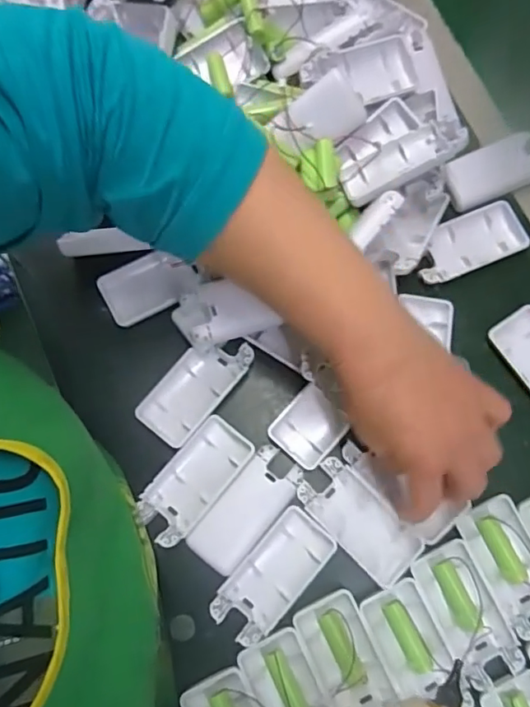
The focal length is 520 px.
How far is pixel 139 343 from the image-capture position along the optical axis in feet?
1.39

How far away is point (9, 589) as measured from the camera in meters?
0.23

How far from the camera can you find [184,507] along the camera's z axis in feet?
1.27

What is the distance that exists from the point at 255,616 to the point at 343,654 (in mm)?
68

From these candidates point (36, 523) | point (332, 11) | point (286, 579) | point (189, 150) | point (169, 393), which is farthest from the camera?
point (332, 11)

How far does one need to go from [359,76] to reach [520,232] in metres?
0.18

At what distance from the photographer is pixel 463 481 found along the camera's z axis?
322 mm

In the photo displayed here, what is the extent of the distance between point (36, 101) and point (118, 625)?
0.25 metres

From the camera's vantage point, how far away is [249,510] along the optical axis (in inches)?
14.81

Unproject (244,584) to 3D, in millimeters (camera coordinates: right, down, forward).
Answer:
(-14, 170, 372)

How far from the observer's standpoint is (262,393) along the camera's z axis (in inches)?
16.18

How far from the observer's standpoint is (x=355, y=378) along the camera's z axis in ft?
1.02

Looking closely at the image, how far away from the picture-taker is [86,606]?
255 mm

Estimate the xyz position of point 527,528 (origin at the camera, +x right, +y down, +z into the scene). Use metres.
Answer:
(0.193, 0.130, 0.367)

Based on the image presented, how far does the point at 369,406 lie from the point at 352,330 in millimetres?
48

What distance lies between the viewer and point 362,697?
348 millimetres

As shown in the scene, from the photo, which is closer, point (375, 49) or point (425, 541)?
point (425, 541)

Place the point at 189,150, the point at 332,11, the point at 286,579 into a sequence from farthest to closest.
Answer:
the point at 332,11
the point at 286,579
the point at 189,150

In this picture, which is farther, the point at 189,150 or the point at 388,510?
the point at 388,510

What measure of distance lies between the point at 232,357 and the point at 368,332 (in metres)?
0.15

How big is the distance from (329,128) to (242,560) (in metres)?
0.33

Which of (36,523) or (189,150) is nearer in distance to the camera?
(36,523)

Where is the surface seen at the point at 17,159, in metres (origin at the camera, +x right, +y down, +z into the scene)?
(-0.109, -0.085, 0.244)
